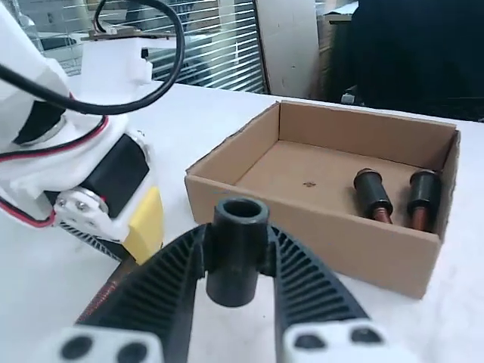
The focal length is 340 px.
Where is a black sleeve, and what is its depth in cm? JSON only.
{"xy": [236, 261], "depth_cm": 11.6}
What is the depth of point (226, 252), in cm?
11.6
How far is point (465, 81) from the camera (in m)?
0.589
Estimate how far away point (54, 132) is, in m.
0.136
